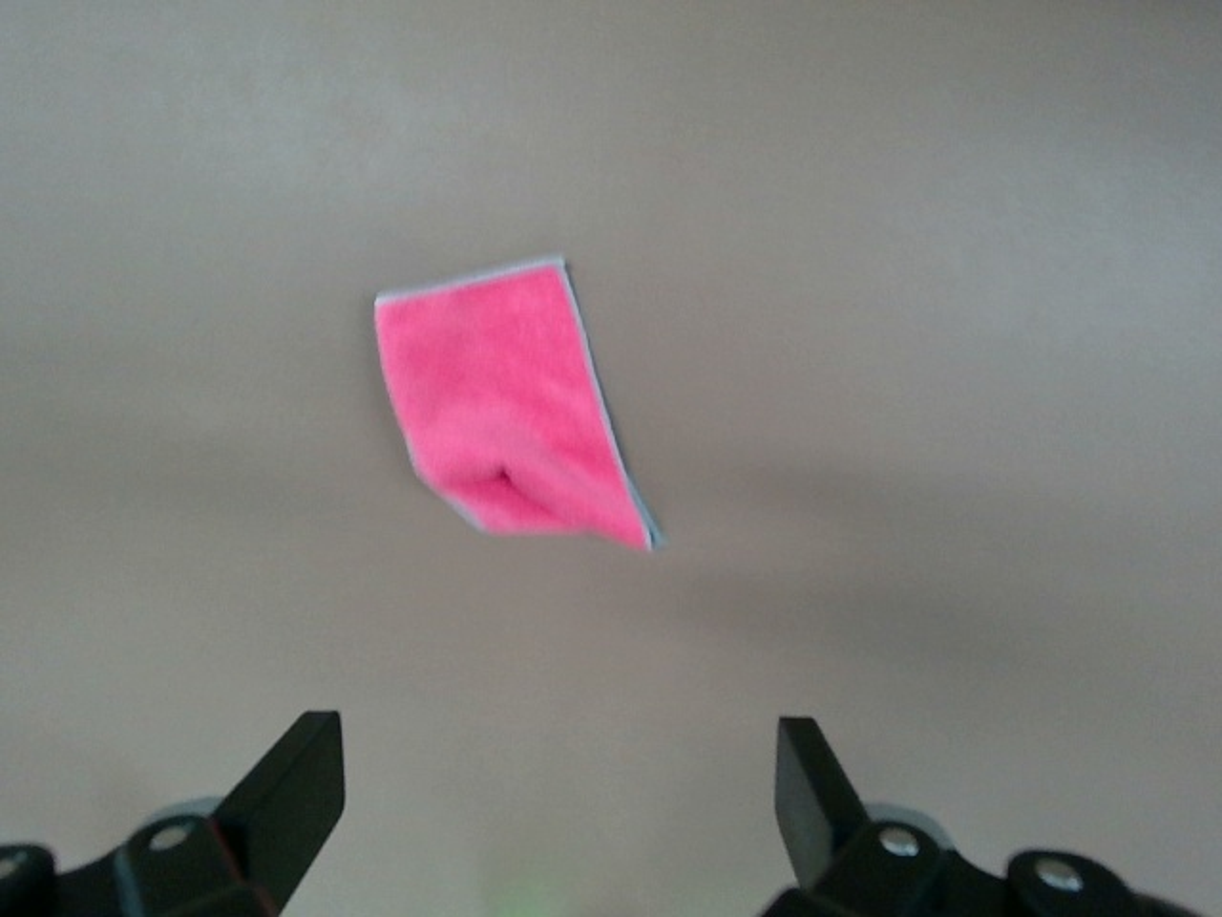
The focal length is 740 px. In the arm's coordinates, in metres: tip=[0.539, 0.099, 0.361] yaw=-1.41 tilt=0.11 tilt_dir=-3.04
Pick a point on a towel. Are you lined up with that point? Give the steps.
Towel: pixel (493, 390)
Where the gripper would land: (597, 430)
Offset right in the image ≈ -0.070 m
Offset up in the image ≈ 0.030 m
Image right, in the arm's axes = (cos(yaw), sin(yaw)) = (cos(-1.41), sin(-1.41)) = (0.160, -0.987)
Image up, in the arm's axes = (-sin(yaw), cos(yaw)) = (0.987, 0.160)
Move = offset right × image right + offset up × image up = -0.070 × (0.160, -0.987) + 0.030 × (0.987, 0.160) = (0.018, 0.074) m
Goal = tip + move = (0.539, 0.099) + (0.018, 0.074) = (0.557, 0.173) m
Length of the move = √(0.018² + 0.074²) = 0.076 m
Lined up (within 0.02 m)? 0.076 ≥ 0.02, so no
